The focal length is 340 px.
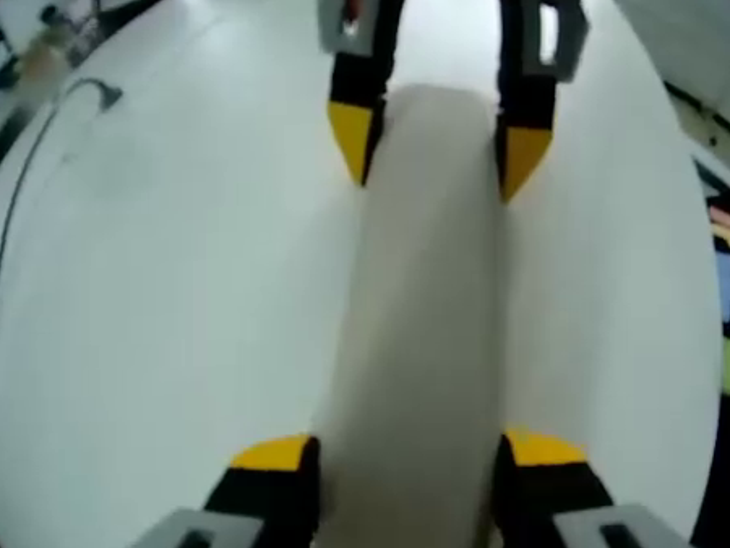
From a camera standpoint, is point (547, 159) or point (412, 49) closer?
point (547, 159)

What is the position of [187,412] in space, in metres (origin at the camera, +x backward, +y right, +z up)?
(-0.131, -0.083, -0.061)

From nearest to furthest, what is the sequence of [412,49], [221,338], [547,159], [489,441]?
[489,441]
[221,338]
[547,159]
[412,49]

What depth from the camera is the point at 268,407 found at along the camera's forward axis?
129 millimetres

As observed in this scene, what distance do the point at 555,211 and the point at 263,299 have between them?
14.9 cm

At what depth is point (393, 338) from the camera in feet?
0.344

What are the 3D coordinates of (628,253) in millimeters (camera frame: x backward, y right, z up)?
(-136, 134, 12)

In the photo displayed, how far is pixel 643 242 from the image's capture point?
0.451ft

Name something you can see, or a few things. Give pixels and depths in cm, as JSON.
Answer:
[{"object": "white desk", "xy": [156, 308], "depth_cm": 15.7}]

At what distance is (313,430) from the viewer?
0.121 metres

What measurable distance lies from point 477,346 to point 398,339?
1.01 inches

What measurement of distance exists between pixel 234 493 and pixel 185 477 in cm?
7.7

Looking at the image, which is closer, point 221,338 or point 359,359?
point 359,359

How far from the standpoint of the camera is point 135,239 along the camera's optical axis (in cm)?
18.3

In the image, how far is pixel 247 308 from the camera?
0.150 m

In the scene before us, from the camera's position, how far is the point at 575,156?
0.167 metres

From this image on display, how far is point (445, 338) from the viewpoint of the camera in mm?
103

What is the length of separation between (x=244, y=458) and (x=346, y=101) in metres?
0.141
